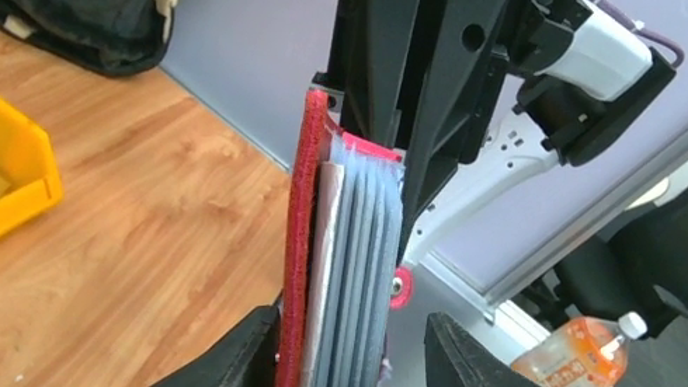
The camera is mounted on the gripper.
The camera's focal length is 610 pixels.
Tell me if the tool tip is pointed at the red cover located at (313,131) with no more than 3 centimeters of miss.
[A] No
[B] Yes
A

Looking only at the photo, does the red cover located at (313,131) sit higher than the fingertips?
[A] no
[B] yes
B

